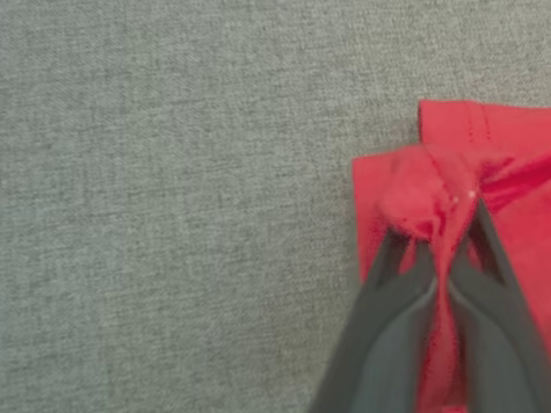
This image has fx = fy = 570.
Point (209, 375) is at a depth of 0.155 m.
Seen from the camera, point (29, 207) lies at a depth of 0.168 m.
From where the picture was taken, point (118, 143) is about 0.169 m away.
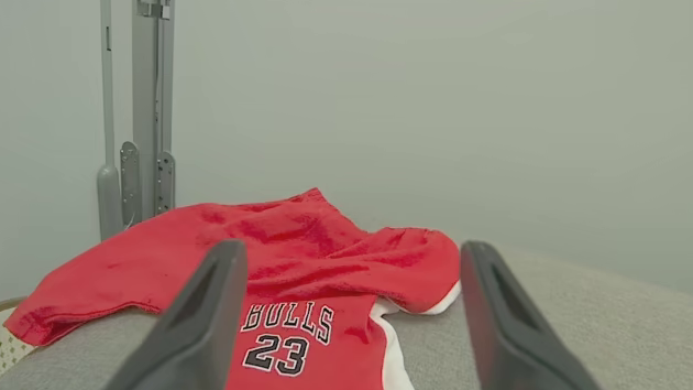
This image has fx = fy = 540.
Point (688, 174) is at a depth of 0.761 m.
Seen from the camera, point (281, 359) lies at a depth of 0.330 m.
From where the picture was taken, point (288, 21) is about 0.861 m away.
